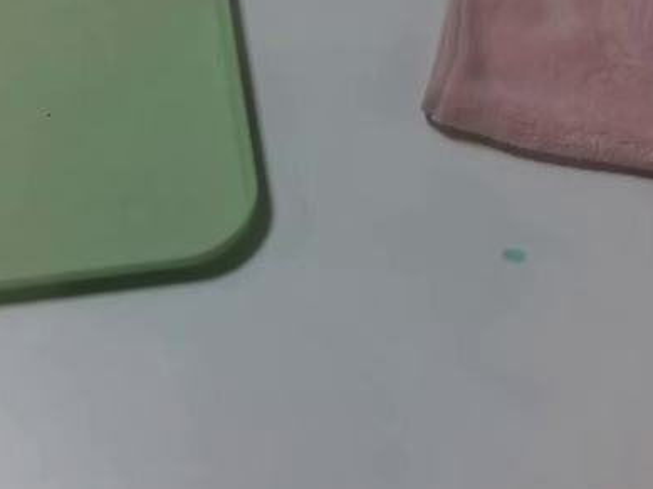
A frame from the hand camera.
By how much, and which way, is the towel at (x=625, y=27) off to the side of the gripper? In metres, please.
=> Something like 0.154 metres to the right.
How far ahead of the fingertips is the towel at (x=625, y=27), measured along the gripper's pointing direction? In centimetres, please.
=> Approximately 34.3 centimetres.
